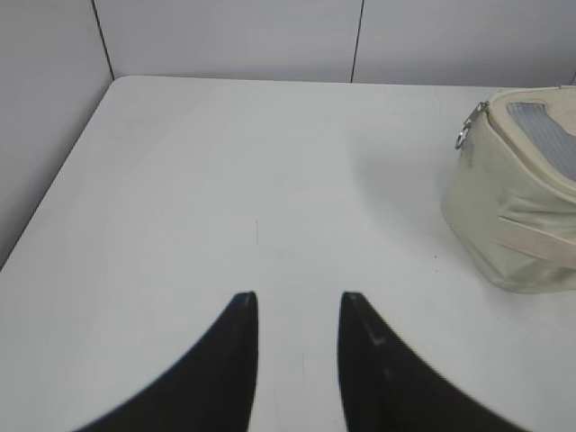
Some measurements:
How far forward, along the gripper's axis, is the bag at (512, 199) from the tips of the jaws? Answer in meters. Approximately 0.258 m.
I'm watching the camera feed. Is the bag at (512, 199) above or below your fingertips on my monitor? Above.
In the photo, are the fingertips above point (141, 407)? Yes.
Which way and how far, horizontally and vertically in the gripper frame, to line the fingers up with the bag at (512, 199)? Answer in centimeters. Right: 18.7 cm, then down: 5.9 cm.
